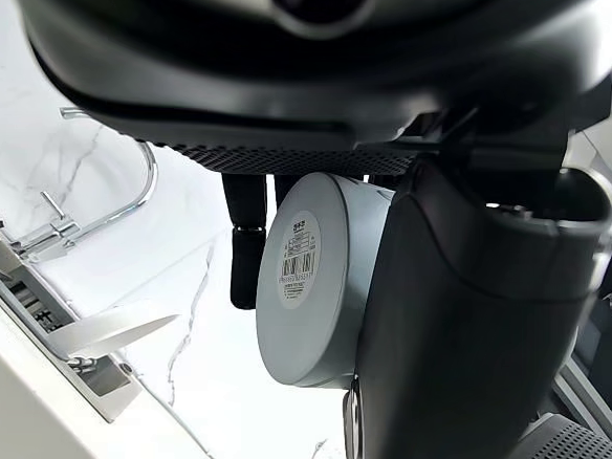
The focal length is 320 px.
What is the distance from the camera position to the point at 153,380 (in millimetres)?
641

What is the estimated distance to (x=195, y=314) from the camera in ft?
2.329

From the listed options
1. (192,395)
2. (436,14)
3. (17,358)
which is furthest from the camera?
(192,395)

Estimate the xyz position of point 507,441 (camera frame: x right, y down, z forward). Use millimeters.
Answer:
(38, 40, 57)

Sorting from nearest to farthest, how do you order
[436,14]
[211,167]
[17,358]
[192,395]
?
[436,14], [211,167], [17,358], [192,395]

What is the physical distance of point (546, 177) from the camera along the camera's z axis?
5.3 centimetres

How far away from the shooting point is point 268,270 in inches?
4.72

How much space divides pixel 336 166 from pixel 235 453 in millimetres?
748

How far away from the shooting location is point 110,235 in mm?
695

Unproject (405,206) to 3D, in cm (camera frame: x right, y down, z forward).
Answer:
(2.0, -0.5, 6.3)

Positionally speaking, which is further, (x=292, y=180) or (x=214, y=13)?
(x=292, y=180)

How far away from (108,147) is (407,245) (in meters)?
0.857

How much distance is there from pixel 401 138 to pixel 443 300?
4.0cm

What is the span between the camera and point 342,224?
0.085 meters

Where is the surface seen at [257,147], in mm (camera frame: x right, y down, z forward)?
(-11, -18, 73)

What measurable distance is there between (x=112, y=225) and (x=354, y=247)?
74.9 cm

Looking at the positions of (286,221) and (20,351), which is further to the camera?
(20,351)

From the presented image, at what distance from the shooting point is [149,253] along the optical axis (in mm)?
713

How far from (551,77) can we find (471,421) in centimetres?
6.1

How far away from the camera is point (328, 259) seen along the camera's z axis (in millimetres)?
87

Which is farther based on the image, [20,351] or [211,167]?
[20,351]

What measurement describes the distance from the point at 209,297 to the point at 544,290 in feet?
2.442

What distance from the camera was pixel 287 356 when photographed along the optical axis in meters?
0.096
